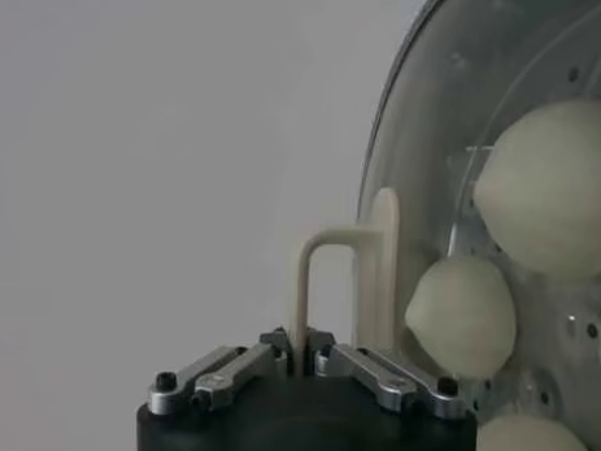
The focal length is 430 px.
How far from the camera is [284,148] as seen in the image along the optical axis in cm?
51.7

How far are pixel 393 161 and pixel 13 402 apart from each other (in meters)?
0.519

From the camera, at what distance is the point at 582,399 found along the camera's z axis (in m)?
0.206

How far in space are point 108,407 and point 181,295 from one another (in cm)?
16.0

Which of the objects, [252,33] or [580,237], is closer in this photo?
[580,237]

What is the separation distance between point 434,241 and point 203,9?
377mm

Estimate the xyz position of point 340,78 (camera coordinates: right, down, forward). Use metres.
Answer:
(0.047, -0.172, 0.505)

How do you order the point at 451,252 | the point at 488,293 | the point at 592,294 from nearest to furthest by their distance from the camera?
1. the point at 592,294
2. the point at 488,293
3. the point at 451,252

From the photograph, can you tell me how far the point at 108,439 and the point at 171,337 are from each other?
0.145 m

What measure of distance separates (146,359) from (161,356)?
1.9 cm

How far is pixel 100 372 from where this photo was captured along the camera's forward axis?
1.633ft

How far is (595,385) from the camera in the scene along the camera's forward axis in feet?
0.653

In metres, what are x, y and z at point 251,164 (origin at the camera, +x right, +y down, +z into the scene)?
(-0.060, -0.074, 0.516)

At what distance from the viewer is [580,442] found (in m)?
0.203

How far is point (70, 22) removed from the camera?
0.464m

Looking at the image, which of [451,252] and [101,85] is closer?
[451,252]

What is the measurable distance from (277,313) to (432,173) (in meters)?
0.298

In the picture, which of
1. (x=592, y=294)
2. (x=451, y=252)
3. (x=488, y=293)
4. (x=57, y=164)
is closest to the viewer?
(x=592, y=294)

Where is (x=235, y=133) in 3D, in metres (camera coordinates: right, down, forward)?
(-0.079, -0.111, 0.514)

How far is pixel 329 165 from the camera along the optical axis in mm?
519

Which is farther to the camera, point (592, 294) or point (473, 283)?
point (473, 283)

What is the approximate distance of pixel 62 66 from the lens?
0.473 m

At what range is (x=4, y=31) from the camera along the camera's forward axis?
18.12 inches
